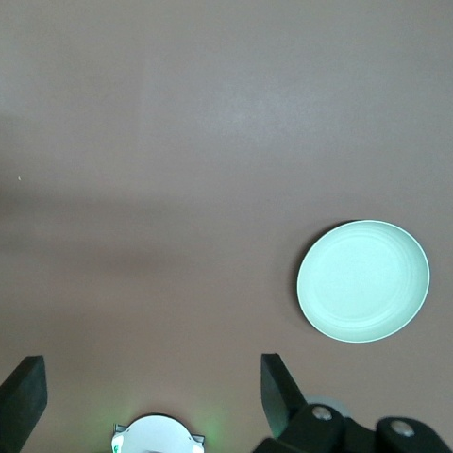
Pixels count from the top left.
<question>From where this photo was taken, how far away is the pale green plate? Report lengths in m. Number only.</question>
<answer>0.638</answer>
<question>Ignore everything else; how wide is the pale green plate? Report lengths in m. Number only.</question>
<answer>0.226</answer>
